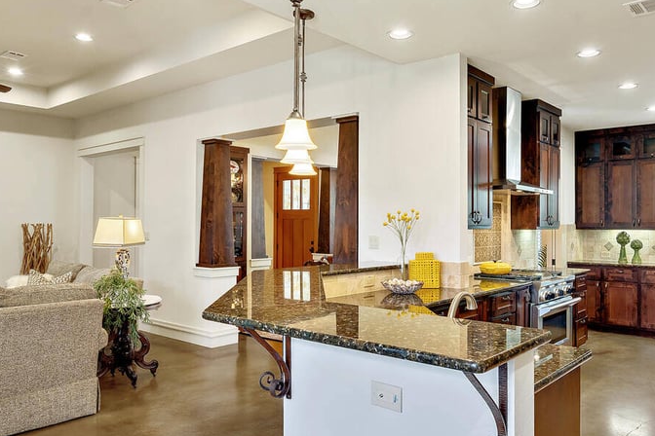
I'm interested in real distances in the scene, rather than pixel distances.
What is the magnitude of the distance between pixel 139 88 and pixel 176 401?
11.8 ft

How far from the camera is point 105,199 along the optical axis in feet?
26.0

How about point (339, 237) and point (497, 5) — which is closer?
point (497, 5)

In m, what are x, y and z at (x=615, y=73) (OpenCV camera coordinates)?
(2.55, -1.28, 4.54)

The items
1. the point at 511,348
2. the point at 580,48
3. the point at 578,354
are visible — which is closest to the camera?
the point at 511,348

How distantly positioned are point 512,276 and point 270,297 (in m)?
2.83

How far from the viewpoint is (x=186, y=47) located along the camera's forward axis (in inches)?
204

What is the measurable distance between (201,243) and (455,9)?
381cm

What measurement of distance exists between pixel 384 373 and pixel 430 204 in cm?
268

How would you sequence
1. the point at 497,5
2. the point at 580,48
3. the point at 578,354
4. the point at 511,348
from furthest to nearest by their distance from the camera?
the point at 580,48, the point at 497,5, the point at 578,354, the point at 511,348

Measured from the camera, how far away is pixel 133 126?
702 centimetres

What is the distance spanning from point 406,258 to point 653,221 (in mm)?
4141

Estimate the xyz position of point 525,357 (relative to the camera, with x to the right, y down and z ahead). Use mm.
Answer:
(555, 390, 1442)

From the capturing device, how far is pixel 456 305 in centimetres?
201

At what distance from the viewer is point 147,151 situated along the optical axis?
672 cm

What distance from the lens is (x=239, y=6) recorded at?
4348 mm

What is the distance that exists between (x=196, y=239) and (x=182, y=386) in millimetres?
1942

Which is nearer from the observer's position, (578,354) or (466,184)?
(578,354)

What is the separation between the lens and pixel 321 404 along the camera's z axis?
188 cm

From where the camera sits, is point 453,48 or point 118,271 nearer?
point 453,48

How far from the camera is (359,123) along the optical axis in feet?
15.5

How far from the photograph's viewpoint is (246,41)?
453 centimetres

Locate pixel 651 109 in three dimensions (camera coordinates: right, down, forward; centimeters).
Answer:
(372, -124, 586)
